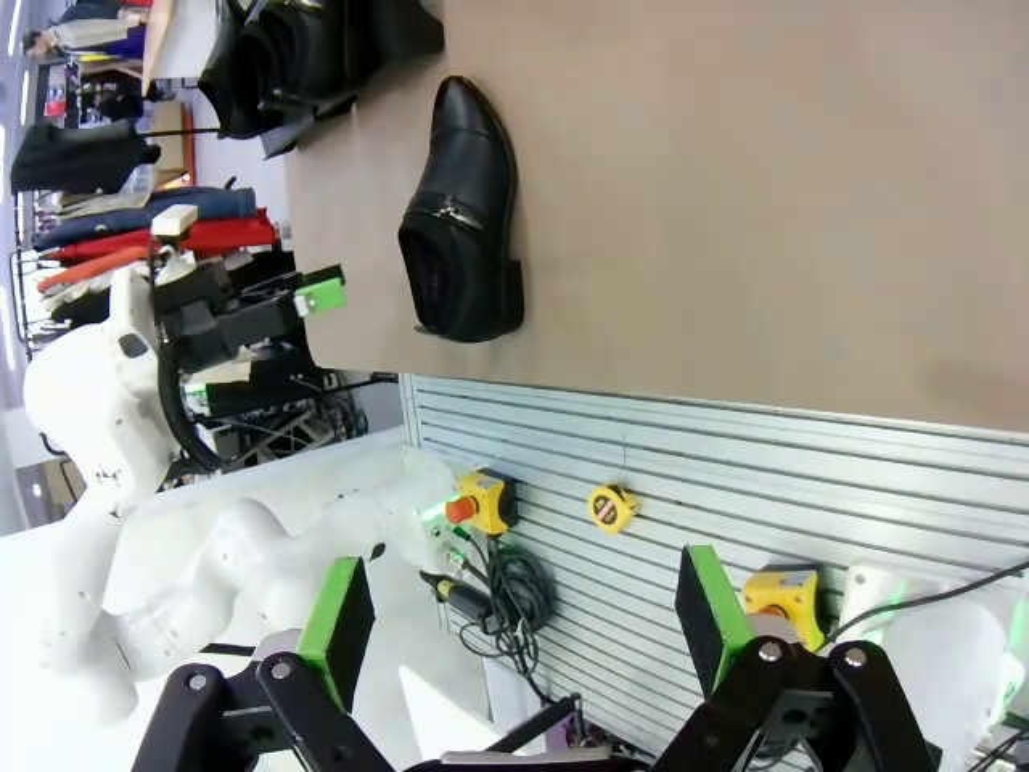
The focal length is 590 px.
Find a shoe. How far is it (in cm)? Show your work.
Location: (468, 217)
Opposite edges: (406, 212), (515, 206)
Size in pixels = sqrt((515 - 406)**2 + (212 - 206)**2) = 109 px
Actual size ~ 10.4 cm
Depth = focal length * actual size / size in pixels = 590 * 10.4 / 109 = 56.3 cm
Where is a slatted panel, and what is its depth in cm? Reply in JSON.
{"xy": [724, 467], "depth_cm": 60.1}
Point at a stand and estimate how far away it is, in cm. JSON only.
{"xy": [306, 127], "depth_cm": 73.9}
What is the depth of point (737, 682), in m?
0.089
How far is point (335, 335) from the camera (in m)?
0.927
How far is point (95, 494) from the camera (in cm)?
47.4
